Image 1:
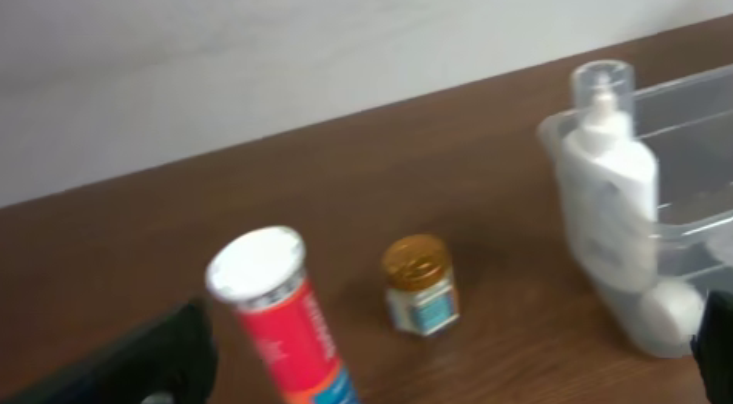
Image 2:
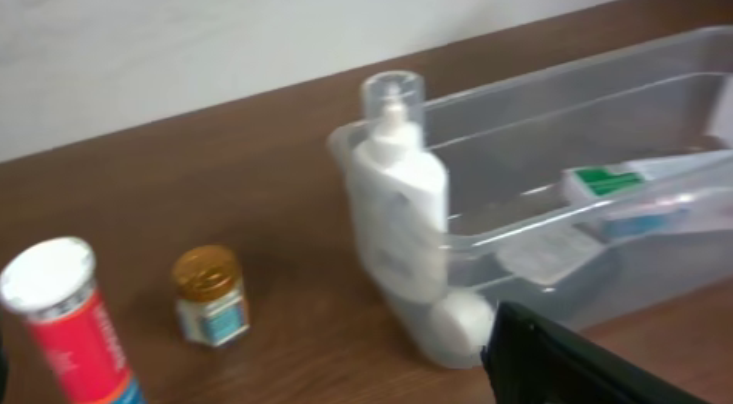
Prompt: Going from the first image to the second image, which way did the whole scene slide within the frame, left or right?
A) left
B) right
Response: A

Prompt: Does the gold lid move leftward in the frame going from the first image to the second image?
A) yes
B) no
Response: A

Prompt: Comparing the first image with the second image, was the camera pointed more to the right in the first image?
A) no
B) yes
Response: A

